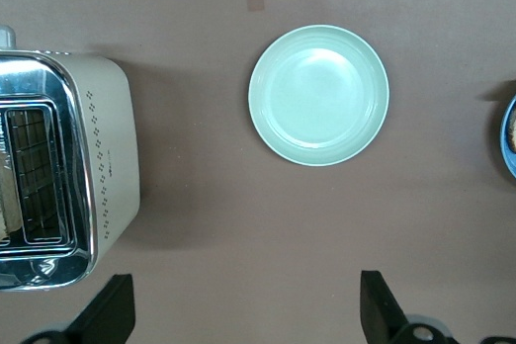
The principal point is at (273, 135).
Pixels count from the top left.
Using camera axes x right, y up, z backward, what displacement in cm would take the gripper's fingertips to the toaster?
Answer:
(-17.8, 4.5, -25.7)
